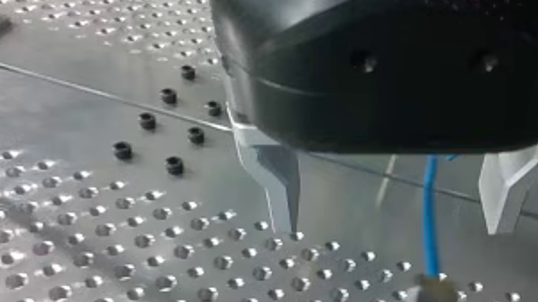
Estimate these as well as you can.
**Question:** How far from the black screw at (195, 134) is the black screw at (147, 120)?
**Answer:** 3.0 cm

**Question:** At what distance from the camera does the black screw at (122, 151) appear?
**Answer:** 30.5 cm

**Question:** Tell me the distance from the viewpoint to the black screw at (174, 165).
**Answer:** 30.7 cm

